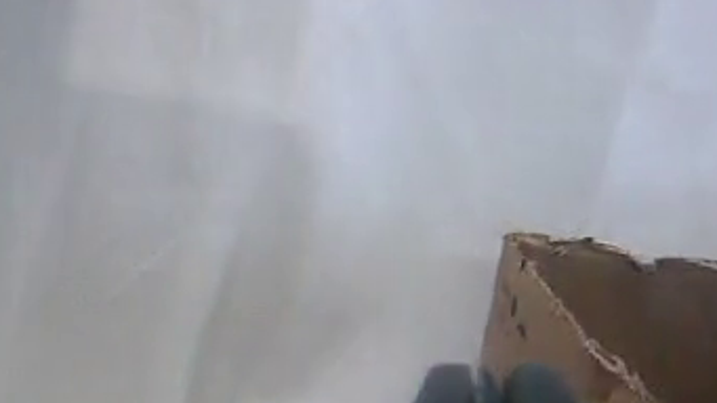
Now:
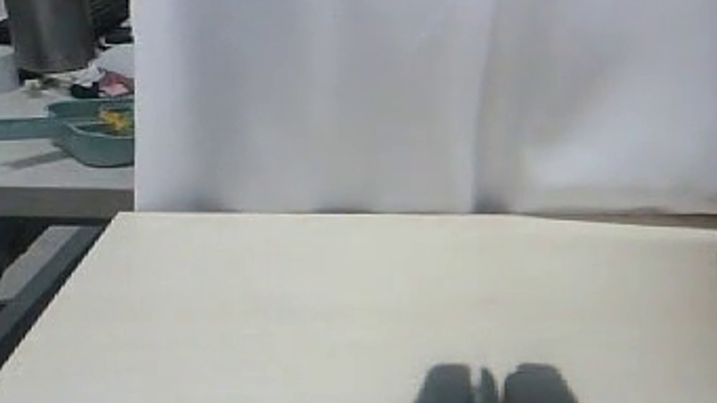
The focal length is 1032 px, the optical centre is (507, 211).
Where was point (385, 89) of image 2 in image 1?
[89, 322]
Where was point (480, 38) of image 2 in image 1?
[212, 281]
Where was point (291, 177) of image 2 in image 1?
out of view
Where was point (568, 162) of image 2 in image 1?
out of view
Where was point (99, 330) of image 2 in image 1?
out of view
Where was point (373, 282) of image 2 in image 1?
out of view
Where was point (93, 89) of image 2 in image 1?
out of view
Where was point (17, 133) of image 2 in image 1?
out of view
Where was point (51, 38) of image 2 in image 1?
out of view
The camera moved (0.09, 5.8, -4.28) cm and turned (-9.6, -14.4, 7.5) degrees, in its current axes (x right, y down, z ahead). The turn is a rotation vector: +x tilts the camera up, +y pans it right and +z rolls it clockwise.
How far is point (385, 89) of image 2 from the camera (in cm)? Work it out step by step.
Match in image 1: (89, 322)
Lens distortion: small
With the camera's turn undone = (89, 322) rotated by (9.6, 14.4, -7.5) degrees = (376, 180)
Parallax in y = 180 - 89 = 91 px
Pixels from centre = 180 - 211 = -31 px
Depth = (focal length * move down - pixels from centre * move ahead) / parallax = (1032 * 5.8 - (-31) * (-4.28)) / 91 = (5985.6 - 132.68) / 91 = 5852.92 / 91 = 64.3 cm
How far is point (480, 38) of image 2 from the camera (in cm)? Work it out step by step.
Match in image 1: (212, 281)
Lens distortion: small
With the camera's turn undone = (212, 281) rotated by (9.6, 14.4, -7.5) degrees = (479, 128)
Parallax in y = 128 - 38 = 90 px
Pixels from centre = 128 - 211 = -83 px
Depth = (focal length * move down - pixels from centre * move ahead) / parallax = (1032 * 5.8 - (-83) * (-4.28)) / 90 = (5985.6 - 355.24) / 90 = 5630.36 / 90 = 62.6 cm
